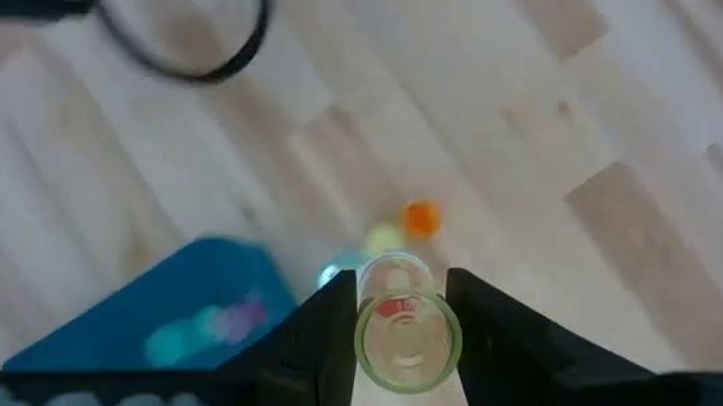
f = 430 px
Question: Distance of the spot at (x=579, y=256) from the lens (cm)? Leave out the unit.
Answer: 28.7

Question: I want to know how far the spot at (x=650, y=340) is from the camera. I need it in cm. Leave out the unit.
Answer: 28.1

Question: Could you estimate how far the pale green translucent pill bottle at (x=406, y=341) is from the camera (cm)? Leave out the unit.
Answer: 8.6

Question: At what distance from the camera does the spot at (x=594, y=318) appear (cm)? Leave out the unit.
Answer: 28.5

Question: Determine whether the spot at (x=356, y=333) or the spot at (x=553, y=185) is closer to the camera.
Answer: spot at (x=356, y=333)

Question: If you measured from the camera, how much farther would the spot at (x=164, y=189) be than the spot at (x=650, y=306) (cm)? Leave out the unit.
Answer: 4.5

